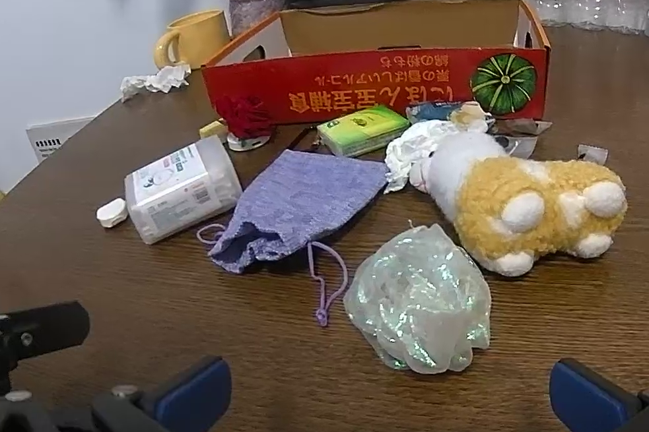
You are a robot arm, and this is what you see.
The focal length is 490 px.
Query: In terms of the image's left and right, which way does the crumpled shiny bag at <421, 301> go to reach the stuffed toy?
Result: Right.
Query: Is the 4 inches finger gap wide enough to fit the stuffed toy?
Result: Yes.
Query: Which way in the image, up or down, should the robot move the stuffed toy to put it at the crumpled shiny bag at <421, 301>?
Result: Down.
